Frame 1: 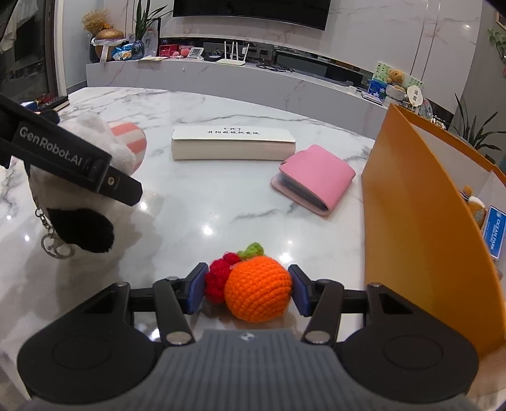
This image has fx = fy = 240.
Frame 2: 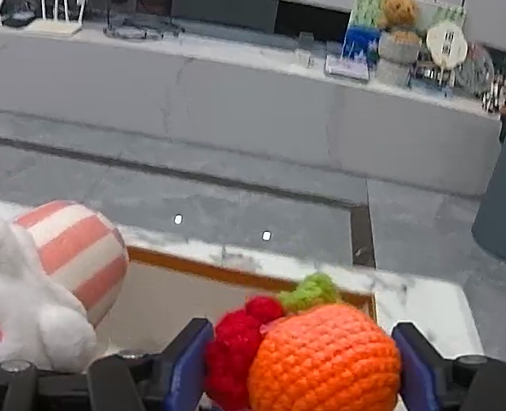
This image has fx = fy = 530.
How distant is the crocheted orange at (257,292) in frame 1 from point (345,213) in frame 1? The distance is about 167 millimeters.
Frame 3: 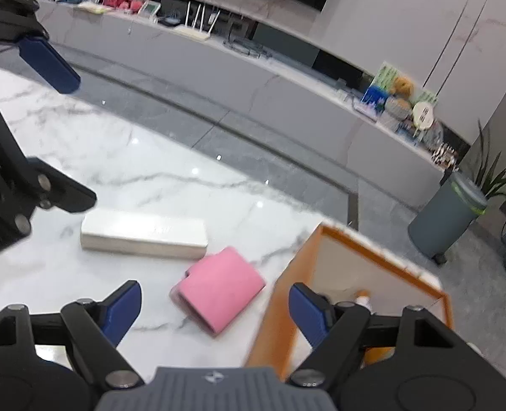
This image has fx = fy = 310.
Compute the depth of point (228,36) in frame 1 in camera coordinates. Roughly 1450 millimeters from the viewpoint.
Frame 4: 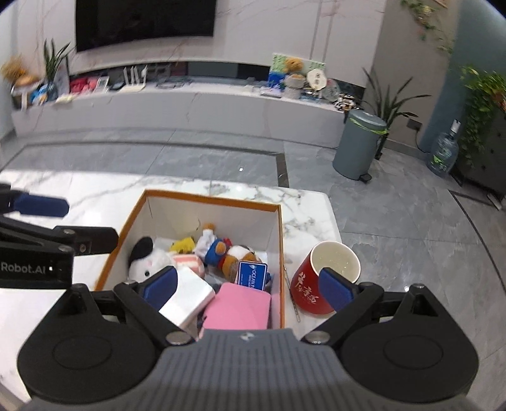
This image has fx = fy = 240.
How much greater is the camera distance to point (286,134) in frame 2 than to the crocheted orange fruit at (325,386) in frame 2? I'd say 1596 millimeters.
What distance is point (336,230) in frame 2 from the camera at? Roughly 1434 millimeters.
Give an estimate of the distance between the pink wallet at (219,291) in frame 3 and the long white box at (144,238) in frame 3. Around 106 millimeters, point to point.
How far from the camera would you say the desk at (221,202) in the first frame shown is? Maybe 224 millimeters.
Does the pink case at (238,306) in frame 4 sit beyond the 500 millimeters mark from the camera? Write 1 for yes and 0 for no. 0
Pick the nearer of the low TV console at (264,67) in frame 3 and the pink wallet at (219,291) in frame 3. The pink wallet is nearer.
